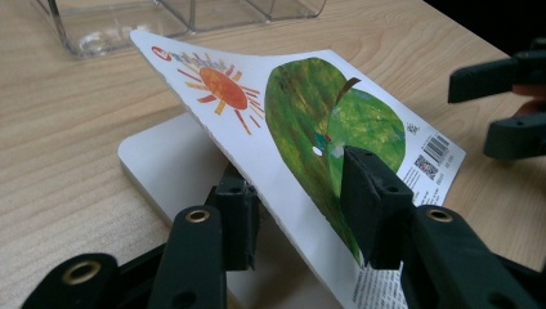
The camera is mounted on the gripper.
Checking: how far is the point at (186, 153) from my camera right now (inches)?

about 5.6 in

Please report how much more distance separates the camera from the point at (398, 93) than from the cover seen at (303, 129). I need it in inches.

about 4.7 in

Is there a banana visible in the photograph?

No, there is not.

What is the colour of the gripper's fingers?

Black

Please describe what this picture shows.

A gripper is positioned at a thin illustrated book that is tilted over a white object on a wooden surface, with a clear compartmented container behind it.

